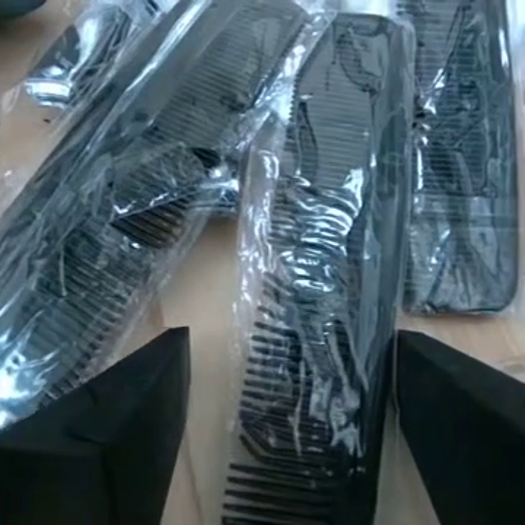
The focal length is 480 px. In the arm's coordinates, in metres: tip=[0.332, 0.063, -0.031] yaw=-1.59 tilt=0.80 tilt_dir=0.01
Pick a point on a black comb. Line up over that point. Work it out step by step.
Black comb: pixel (305, 465)
Spot straight below the gripper: (290, 345)
Error right in the image ≈ 0.001 m
Error up in the image ≈ -0.026 m
Image right, in the arm's axes = (cos(yaw), sin(yaw)) = (cos(-1.59), sin(-1.59)) = (-0.019, -1.000)
Image up, in the arm's axes = (-sin(yaw), cos(yaw)) = (1.000, -0.019)
Move = error right × image right + error up × image up = 0.001 × (-0.019, -1.000) + (-0.026) × (1.000, -0.019) = (-0.026, -0.001) m
New position = tip + move = (0.332, 0.063) + (-0.026, -0.001) = (0.306, 0.062) m
Length of the move = √((-0.026)² + (-0.001)²) = 0.026 m
Lined up before moving (within 0.02 m)? 0.026 ≥ 0.02, so no
